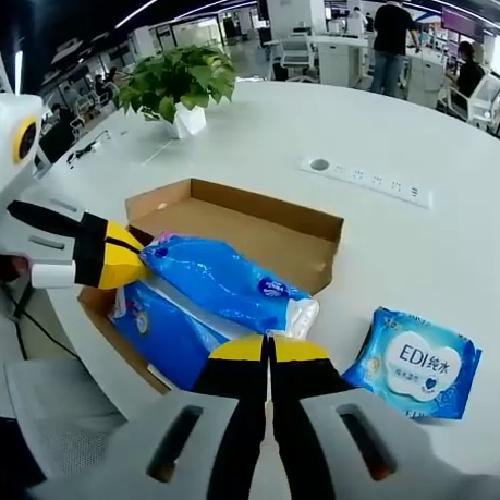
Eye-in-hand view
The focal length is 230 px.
(1) If a depth image from this camera shows near things brighter, would the potted plant appear darker than the blue wipes pack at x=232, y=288?
A) yes B) no
Solution: A) yes
(2) Compared with the left side of the image, does the right side show more or less of the socket strip?
A) less B) more
Solution: B) more
(3) If a cord tied at the lens exactly reached the blue wipes pack, would it be too short for the socket strip?
A) no B) yes
Solution: B) yes
(4) Would tapping the socket strip from the right move it closer to the middle of the image?
A) yes B) no
Solution: A) yes
(5) If the potted plant were shoved to the left across the picture, would it head toward the middle or the edge?
A) the middle B) the edge
Solution: B) the edge
